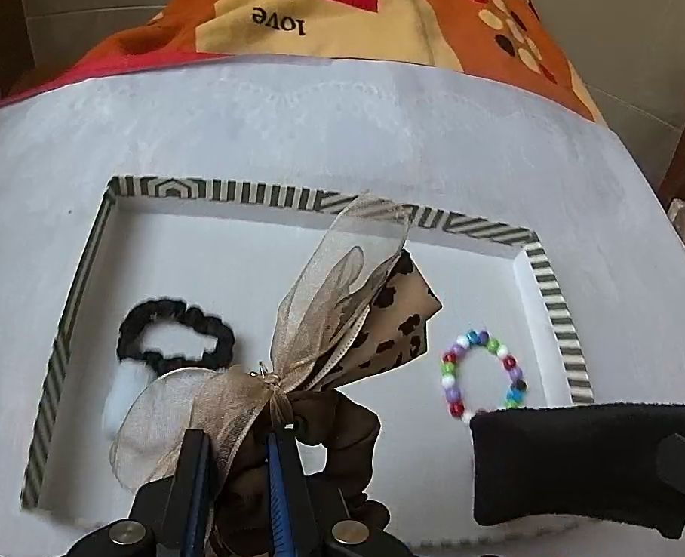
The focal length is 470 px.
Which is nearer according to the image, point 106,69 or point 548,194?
point 106,69

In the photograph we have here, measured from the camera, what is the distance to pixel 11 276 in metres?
0.256

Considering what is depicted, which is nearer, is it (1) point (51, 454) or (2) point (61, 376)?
(1) point (51, 454)

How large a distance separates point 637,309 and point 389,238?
396 millimetres

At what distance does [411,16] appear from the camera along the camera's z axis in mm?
435

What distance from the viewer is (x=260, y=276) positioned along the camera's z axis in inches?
12.08

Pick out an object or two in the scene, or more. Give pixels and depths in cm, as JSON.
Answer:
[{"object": "striped tray", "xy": [83, 286], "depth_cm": 24.2}]

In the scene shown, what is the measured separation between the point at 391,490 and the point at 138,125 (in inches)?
12.54

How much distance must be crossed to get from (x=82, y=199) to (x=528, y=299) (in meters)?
0.357

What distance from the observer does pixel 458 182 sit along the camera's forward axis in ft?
1.293

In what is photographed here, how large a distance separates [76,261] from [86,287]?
0.044m

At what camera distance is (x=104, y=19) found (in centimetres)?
57.3

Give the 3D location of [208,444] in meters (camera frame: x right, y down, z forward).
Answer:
(-0.032, 0.041, 0.106)

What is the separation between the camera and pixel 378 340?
0.438 feet

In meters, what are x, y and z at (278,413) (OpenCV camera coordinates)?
(-0.016, 0.035, 0.116)

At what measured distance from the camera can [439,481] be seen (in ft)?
0.831

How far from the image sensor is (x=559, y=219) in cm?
43.3

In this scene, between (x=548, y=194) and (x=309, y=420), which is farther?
(x=548, y=194)
